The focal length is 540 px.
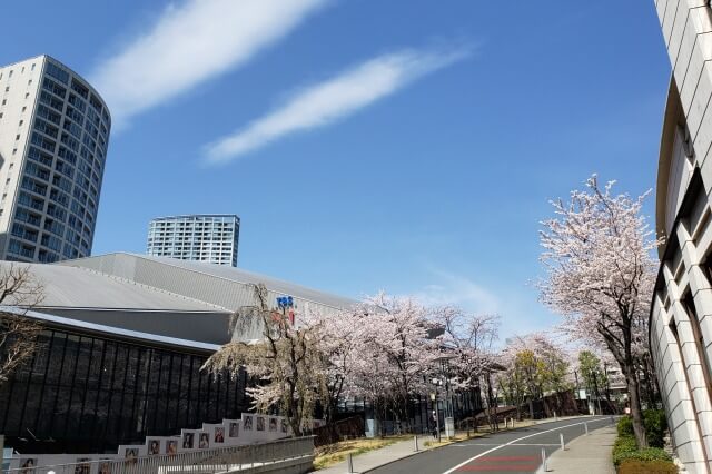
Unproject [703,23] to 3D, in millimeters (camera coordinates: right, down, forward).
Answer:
(6155, -3772, 9625)

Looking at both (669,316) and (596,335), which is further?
(596,335)

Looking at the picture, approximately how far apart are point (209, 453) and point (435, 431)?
3024 cm

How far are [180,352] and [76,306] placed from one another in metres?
6.82

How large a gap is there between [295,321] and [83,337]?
853 inches

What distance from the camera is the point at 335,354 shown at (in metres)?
41.8

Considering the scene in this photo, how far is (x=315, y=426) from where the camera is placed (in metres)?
38.2

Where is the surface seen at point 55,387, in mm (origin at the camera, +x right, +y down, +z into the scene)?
(-15247, 7638, 27547)

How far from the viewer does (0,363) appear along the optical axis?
25.4 metres

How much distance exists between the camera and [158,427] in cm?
3219

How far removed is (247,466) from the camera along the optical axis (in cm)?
2078

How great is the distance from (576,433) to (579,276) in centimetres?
2353

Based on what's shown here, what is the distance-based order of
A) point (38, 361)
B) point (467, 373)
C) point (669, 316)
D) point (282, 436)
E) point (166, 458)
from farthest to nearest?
point (467, 373) → point (282, 436) → point (38, 361) → point (166, 458) → point (669, 316)

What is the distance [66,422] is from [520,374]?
5690 centimetres

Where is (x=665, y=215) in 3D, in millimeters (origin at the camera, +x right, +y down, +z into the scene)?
(10320, -723, 18109)

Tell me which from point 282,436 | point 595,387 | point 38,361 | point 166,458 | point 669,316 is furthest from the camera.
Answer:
point 595,387

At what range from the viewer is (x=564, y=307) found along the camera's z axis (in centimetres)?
2550

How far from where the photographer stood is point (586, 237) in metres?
23.9

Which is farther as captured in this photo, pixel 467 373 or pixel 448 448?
pixel 467 373

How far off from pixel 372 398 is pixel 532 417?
32.3m

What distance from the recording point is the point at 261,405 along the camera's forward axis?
120ft

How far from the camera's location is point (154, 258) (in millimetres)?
57531

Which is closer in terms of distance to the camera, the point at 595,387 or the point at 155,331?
the point at 155,331
